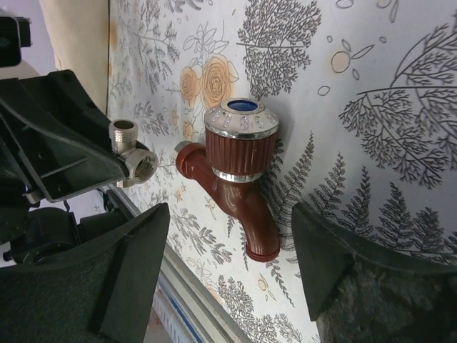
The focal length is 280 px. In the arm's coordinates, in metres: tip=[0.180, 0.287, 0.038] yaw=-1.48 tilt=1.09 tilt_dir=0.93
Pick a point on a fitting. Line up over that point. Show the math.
Fitting: at (140, 161)
Where the gripper would land: (245, 205)
Gap right in the picture ~ -0.082 m
Gap up in the picture ~ 0.016 m
Picture right, in the arm's axes = (cos(yaw), sin(yaw)) = (cos(-1.48), sin(-1.48)) = (0.091, -0.996)
Picture up, in the arm's axes = (-sin(yaw), cos(yaw)) = (0.996, 0.091)
Move = gap right * picture right + gap up * picture up = -0.082 * (0.091, -0.996) + 0.016 * (0.996, 0.091) = (0.008, 0.083) m
New position = tip + move = (0.180, 0.287) + (0.008, 0.083) = (0.188, 0.370) m
Distance to move = sqrt(0.008**2 + 0.083**2) = 0.083 m
Lined up before moving (within 0.02 m)? 0.083 >= 0.02, so no
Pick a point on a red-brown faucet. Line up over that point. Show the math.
Red-brown faucet: at (227, 166)
Where the gripper would land: (245, 205)
Gap right in the picture ~ 0.002 m
Gap up in the picture ~ 0.024 m
Picture right, in the arm's axes = (cos(yaw), sin(yaw)) = (cos(-1.48), sin(-1.48)) = (0.091, -0.996)
Picture up, in the arm's axes = (-sin(yaw), cos(yaw)) = (0.996, 0.091)
Move = gap right * picture right + gap up * picture up = 0.002 * (0.091, -0.996) + 0.024 * (0.996, 0.091) = (0.024, 0.000) m
New position = tip + move = (0.180, 0.287) + (0.024, 0.000) = (0.204, 0.287) m
Distance to move = sqrt(0.024**2 + 0.000**2) = 0.024 m
Lined up before moving (within 0.02 m)? 0.024 >= 0.02, so no
